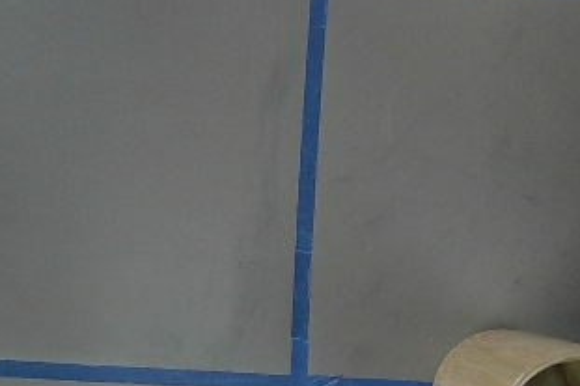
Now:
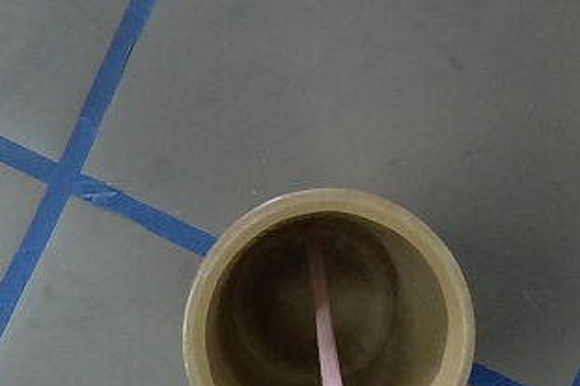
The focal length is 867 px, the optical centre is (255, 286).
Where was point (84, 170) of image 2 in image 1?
[310, 372]
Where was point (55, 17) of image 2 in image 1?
[248, 278]
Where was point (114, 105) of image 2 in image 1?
[312, 320]
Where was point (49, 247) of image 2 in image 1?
out of view
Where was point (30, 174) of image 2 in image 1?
out of view
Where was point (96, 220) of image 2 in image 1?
out of view
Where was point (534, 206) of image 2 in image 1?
out of view
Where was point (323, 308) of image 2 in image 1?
out of view
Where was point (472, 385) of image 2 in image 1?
out of view
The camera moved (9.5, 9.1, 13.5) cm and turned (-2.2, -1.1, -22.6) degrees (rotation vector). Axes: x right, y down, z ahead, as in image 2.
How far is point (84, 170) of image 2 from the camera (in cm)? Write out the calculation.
Same point in image 1: (310, 372)
Lens distortion: small
Corrected for the turn = (310, 372) rotated by (2.2, 1.1, 22.6) degrees = (295, 357)
Parallax in x = 295 − 84 = 211 px
Pixels from centre = 295 − 255 = 40 px
Depth = (focal length × move right − pixels from centre × move ahead) ÷ parallax = (867 × 9.5 − 40 × 13.5) ÷ 211 = (8236.5 − 540) ÷ 211 = 7696.5 ÷ 211 = 36.5 cm
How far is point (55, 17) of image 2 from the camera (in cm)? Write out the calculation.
Same point in image 1: (248, 278)
Lens distortion: small
Corrected for the turn = (248, 278) rotated by (2.2, 1.1, 22.6) degrees = (274, 247)
Parallax in y = 247 − 17 = 230 px
Pixels from centre = 247 − 286 = -39 px
Depth = (focal length × move down − pixels from centre × move ahead) ÷ parallax = (867 × 9.1 − (-39) × 13.5) ÷ 230 = (7889.7 − (-526.5)) ÷ 230 = 8416.2 ÷ 230 = 36.6 cm
